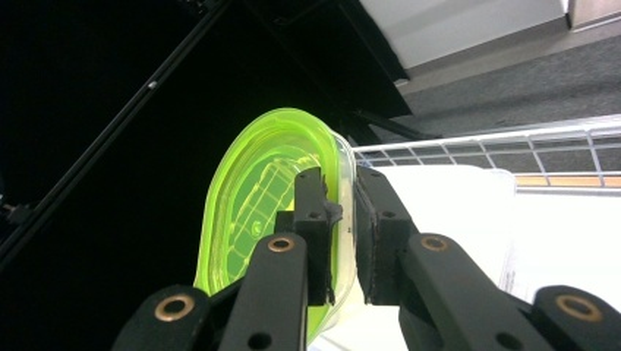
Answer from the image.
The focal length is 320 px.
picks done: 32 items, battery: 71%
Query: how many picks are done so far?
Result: 32 items have been picked so far.
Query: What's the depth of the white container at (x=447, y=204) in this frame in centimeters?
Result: Around 16.8 cm.
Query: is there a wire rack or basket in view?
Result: Yes, there's a white wire one on the right.
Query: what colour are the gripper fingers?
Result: The gripper fingers are black.
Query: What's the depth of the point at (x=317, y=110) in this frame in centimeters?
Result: Around 144.2 cm.
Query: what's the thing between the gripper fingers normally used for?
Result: storing food
